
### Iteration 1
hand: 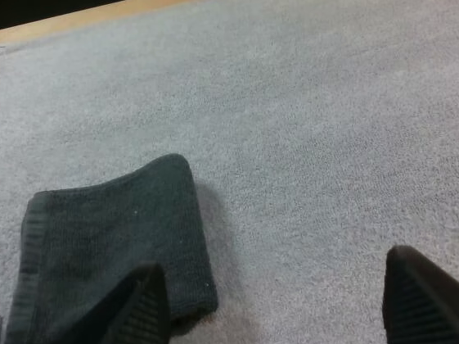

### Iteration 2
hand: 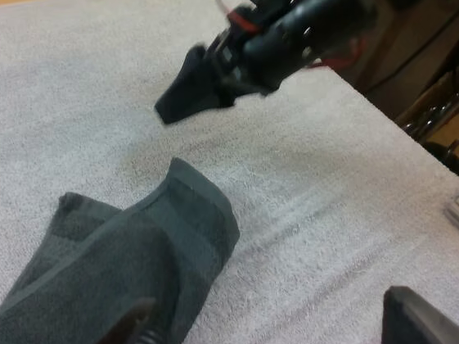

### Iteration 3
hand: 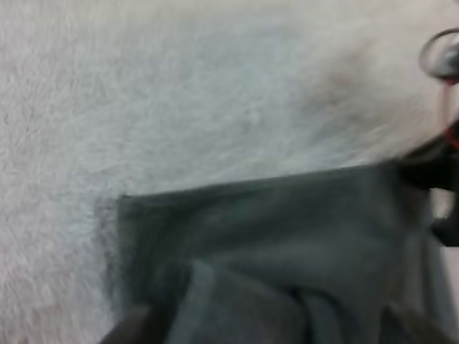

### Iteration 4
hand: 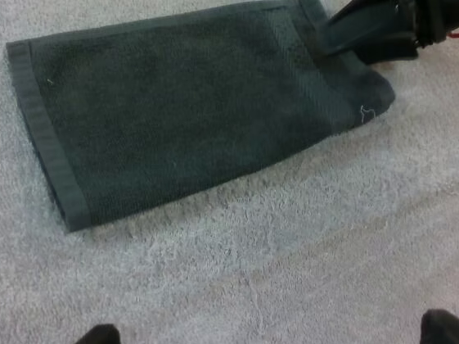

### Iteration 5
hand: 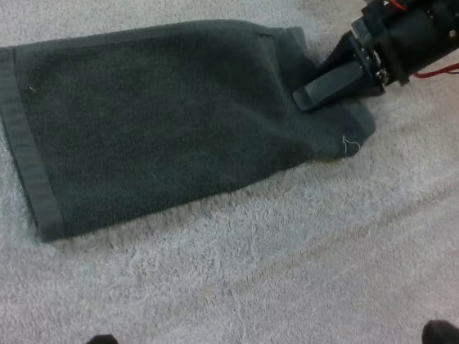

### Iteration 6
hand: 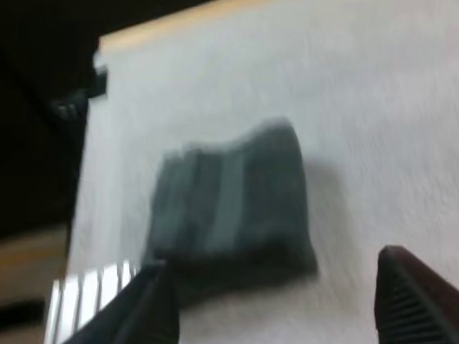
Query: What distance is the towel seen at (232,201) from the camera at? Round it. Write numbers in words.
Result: forty-one centimetres
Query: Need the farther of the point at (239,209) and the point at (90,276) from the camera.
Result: the point at (90,276)
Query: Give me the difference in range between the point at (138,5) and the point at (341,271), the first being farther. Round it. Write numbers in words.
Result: forty-nine centimetres
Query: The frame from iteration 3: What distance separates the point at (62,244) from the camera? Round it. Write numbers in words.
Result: twenty-nine centimetres
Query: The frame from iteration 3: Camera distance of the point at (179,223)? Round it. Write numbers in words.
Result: thirty-three centimetres
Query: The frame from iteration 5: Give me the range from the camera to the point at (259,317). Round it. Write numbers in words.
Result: thirty centimetres
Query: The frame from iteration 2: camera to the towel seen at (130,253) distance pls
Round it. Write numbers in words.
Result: thirty-six centimetres
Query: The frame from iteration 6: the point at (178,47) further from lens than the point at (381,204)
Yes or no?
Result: yes
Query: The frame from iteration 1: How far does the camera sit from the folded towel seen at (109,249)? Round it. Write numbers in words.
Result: thirty centimetres
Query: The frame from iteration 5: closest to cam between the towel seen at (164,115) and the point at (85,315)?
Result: the point at (85,315)
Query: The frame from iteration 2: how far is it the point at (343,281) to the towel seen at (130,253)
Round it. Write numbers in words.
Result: seventeen centimetres
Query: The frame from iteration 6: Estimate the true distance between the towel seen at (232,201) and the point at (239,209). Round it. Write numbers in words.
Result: one centimetre
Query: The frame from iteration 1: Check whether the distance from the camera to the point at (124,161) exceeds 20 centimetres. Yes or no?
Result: yes
